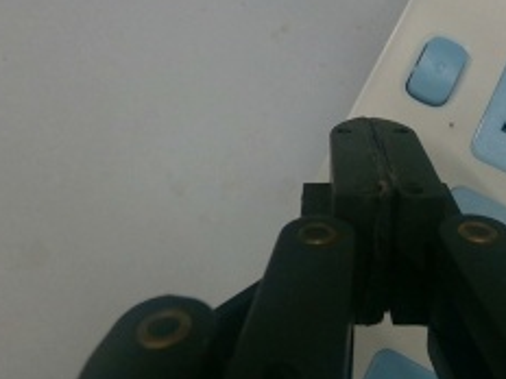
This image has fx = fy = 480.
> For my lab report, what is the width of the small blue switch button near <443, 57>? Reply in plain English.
Side to side, the width of the small blue switch button near <443, 57> is about 1.1 centimeters.
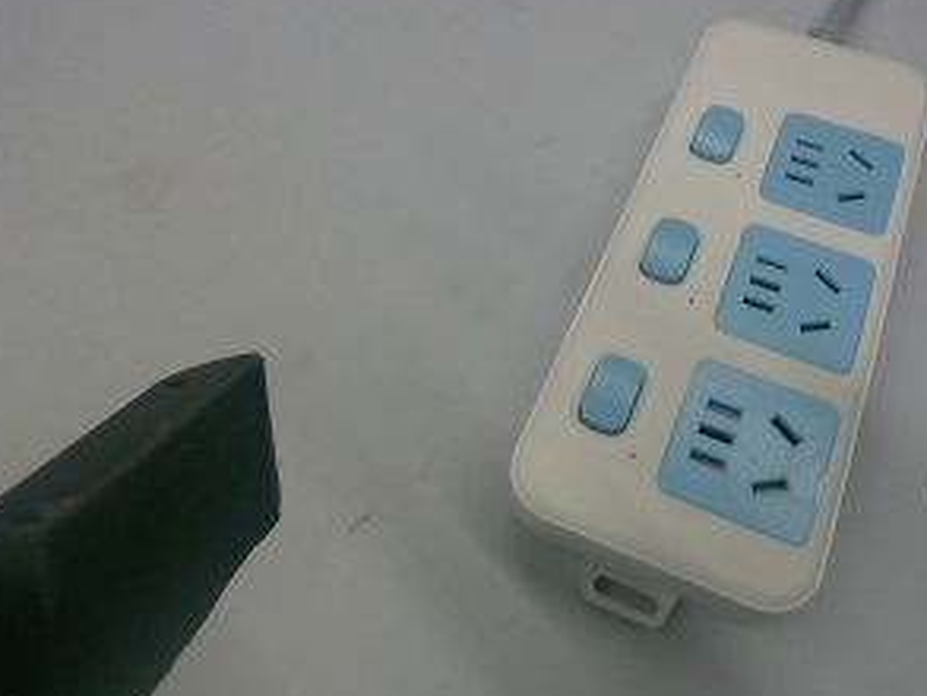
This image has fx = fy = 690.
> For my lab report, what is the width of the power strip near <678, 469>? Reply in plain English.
Side to side, the width of the power strip near <678, 469> is about 6.9 centimeters.
